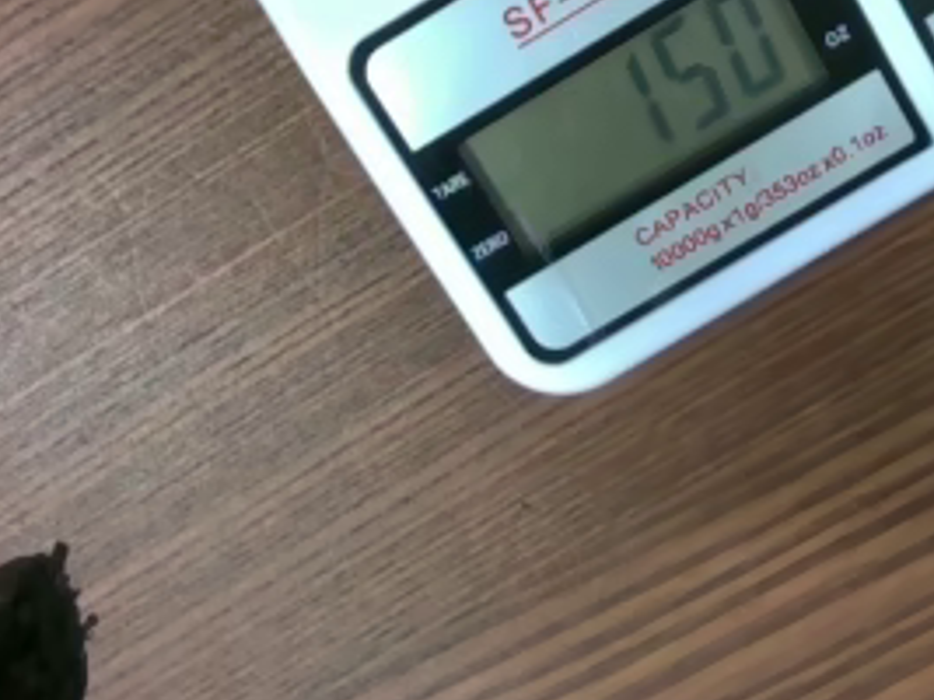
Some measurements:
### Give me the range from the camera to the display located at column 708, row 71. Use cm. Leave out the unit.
16.4

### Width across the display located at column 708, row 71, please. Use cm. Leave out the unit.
2.1

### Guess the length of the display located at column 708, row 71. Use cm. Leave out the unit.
5.1

